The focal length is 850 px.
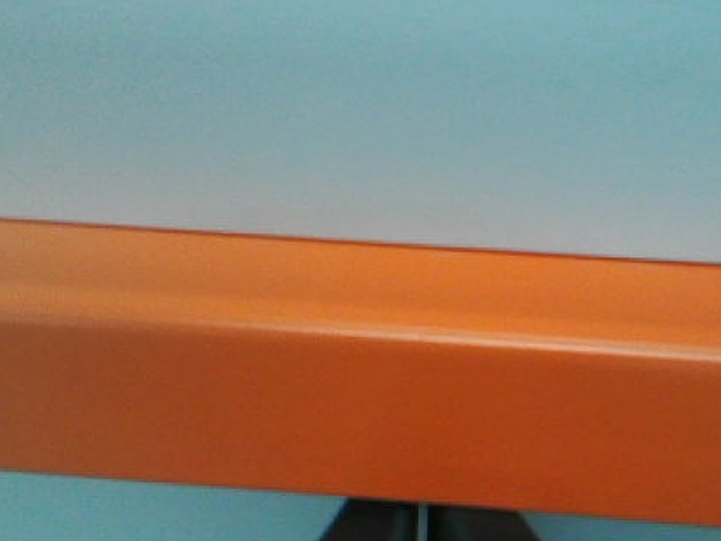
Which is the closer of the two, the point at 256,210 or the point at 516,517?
the point at 516,517

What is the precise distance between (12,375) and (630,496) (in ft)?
0.235

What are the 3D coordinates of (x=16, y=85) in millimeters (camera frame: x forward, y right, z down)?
(108, -41, -22)

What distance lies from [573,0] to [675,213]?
2.8 centimetres

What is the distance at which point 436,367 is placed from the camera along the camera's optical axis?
92 mm

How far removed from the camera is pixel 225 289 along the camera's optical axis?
0.103 metres

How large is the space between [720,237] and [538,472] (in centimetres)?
3.7

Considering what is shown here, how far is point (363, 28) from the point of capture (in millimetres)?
97

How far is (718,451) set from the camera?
8.9 centimetres

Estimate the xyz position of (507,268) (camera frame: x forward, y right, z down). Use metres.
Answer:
(0.105, 0.018, 0.000)

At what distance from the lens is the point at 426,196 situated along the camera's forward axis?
10.5 centimetres

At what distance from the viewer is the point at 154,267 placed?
10.8 cm

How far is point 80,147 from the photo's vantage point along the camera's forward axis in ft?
0.364

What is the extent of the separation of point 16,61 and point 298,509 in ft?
0.260

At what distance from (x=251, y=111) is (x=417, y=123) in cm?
2.0

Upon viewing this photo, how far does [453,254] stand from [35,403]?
0.053 meters

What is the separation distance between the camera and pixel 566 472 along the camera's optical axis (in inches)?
3.62

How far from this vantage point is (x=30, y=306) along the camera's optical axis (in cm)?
10.1

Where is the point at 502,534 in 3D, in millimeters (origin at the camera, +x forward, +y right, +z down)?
(86, 14, 27)
